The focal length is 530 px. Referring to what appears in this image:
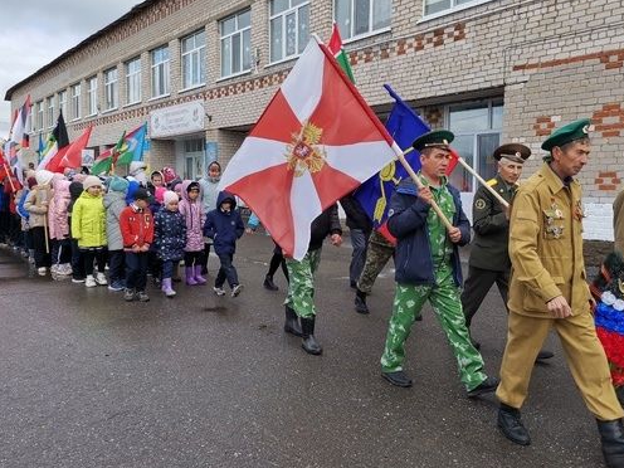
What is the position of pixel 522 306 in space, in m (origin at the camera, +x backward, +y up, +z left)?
(-2.82, -0.39, -1.14)

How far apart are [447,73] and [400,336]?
8121 millimetres

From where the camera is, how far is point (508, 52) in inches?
368

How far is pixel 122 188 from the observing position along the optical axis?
276 inches

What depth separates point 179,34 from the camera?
63.7 ft

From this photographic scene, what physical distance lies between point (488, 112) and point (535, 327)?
348 inches

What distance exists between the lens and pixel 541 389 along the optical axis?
11.8 ft

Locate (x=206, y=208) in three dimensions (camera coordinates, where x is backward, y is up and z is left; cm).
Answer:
(-742, 36, 146)

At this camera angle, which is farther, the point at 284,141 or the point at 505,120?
the point at 505,120

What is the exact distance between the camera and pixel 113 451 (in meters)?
2.88

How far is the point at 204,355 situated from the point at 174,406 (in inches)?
38.8

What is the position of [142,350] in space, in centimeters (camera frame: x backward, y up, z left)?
(-455, -98, 142)

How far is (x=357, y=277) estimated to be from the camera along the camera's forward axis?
6871 millimetres

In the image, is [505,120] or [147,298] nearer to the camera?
[147,298]

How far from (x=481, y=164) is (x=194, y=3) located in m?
12.6

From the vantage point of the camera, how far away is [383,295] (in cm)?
659

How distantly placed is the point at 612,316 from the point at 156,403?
2.86 metres

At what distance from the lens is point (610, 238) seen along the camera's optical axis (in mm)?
8354

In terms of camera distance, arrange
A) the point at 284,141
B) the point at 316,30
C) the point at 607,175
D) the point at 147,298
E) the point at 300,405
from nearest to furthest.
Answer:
the point at 300,405, the point at 284,141, the point at 147,298, the point at 607,175, the point at 316,30

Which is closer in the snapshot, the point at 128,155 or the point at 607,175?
the point at 607,175

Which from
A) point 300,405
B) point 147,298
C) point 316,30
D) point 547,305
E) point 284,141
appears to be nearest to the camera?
point 547,305

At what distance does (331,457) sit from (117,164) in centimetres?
853

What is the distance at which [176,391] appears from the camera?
3656 mm
